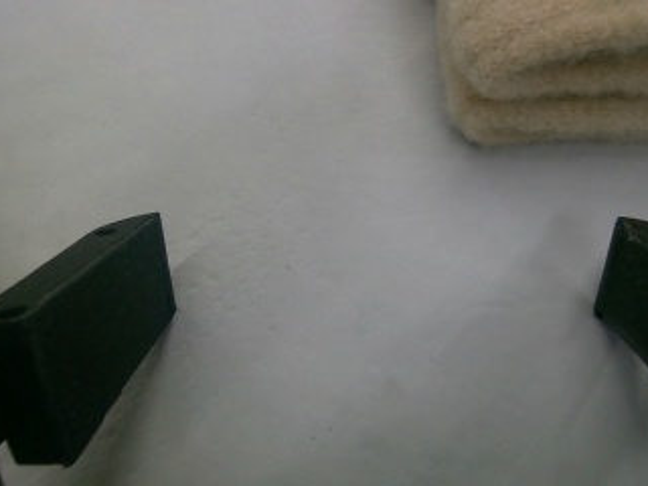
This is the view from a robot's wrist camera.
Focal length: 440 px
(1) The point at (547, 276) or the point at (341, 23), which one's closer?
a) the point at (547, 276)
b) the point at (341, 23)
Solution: a)
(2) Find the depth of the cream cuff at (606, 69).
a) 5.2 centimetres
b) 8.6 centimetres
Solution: b)
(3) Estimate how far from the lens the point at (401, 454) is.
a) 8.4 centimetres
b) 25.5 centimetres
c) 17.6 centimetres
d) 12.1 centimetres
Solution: a)
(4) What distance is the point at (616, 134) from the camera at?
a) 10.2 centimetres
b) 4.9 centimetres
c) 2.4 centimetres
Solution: a)
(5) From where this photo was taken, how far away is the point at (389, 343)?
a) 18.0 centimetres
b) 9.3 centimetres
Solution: b)
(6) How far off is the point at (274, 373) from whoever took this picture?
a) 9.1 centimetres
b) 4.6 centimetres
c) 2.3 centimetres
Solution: a)
